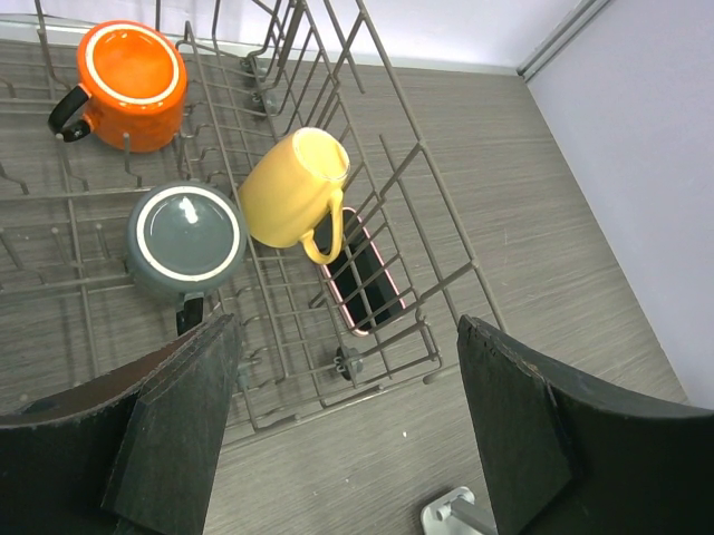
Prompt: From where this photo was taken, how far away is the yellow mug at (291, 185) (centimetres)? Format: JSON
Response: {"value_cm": 36.8}

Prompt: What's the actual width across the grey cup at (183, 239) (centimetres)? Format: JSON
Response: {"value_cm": 8.0}

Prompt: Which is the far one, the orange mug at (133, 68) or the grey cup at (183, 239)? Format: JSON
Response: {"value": "orange mug"}

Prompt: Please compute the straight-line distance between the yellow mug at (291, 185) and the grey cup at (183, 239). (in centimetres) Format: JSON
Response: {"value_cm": 10.1}

